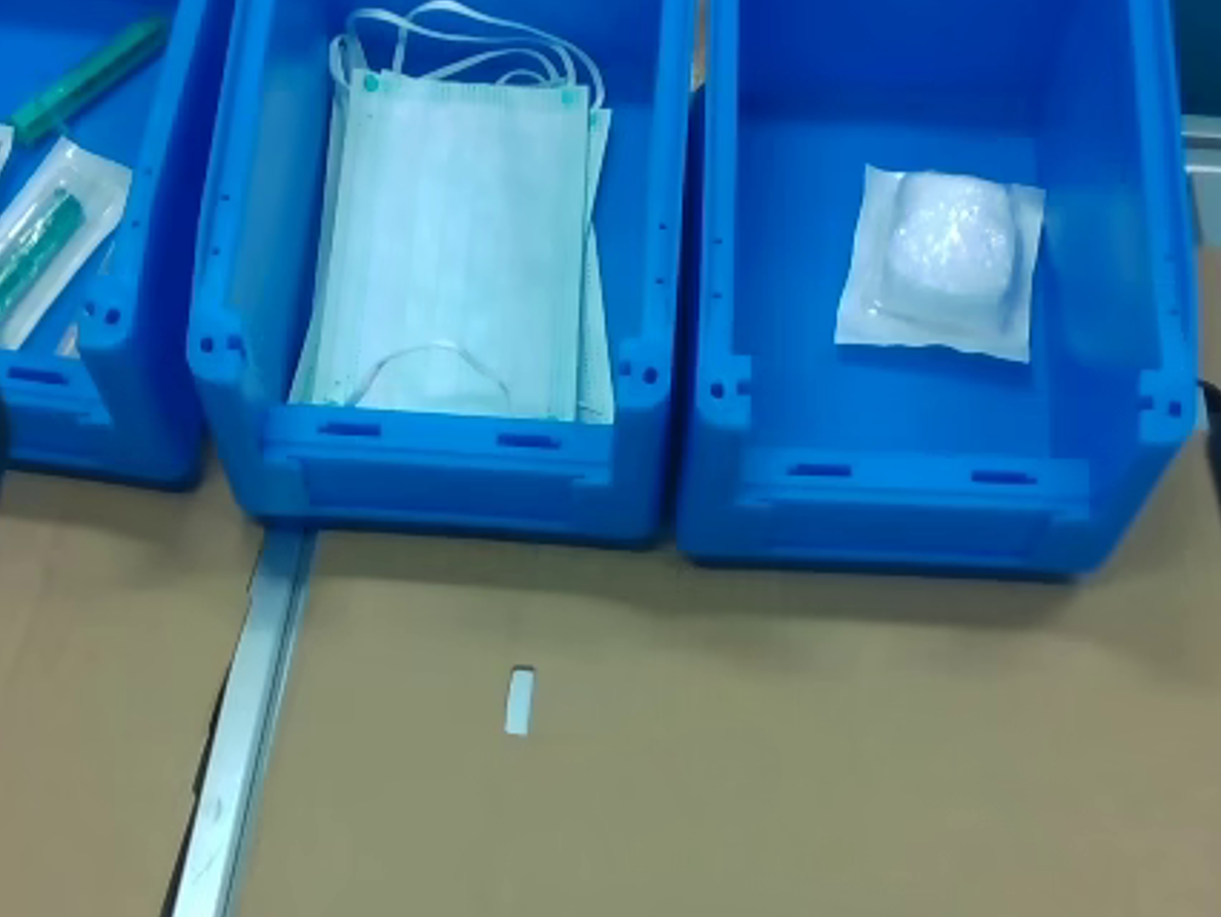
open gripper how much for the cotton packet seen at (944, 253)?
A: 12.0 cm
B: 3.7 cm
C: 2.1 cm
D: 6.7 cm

D

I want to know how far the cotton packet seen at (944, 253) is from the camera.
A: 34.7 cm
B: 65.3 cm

B

